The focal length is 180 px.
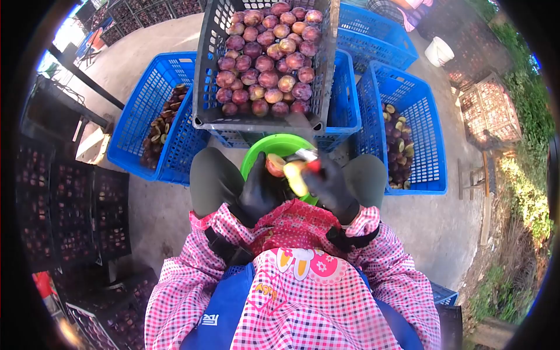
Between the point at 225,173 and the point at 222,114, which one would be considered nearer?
the point at 225,173

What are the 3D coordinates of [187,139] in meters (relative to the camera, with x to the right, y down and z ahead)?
(-0.406, -0.161, 0.627)

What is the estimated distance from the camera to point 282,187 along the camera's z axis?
39.4cm

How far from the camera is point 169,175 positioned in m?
0.56

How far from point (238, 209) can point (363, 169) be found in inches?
11.88

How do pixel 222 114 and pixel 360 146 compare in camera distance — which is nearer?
pixel 222 114

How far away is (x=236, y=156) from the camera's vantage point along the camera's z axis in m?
0.84

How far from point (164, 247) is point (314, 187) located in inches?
34.88

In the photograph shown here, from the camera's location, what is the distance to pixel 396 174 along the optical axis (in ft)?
2.51

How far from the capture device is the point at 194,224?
40.8cm

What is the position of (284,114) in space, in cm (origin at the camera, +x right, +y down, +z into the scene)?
(-1.2, -21.1, 55.3)

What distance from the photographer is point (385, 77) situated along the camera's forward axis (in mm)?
632

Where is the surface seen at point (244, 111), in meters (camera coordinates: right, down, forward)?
(-0.148, -0.230, 0.566)

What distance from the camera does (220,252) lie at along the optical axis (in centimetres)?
32.2

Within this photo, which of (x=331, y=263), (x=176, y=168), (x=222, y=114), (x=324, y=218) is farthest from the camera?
(x=176, y=168)

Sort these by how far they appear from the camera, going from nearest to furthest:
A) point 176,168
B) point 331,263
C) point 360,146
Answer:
1. point 331,263
2. point 176,168
3. point 360,146

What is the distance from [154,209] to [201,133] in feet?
1.59

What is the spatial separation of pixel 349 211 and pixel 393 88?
0.77 metres

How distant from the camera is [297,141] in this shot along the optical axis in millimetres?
576

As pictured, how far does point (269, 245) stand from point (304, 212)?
0.468ft

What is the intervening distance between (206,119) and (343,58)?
56.8cm

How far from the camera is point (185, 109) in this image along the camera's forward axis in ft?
1.75
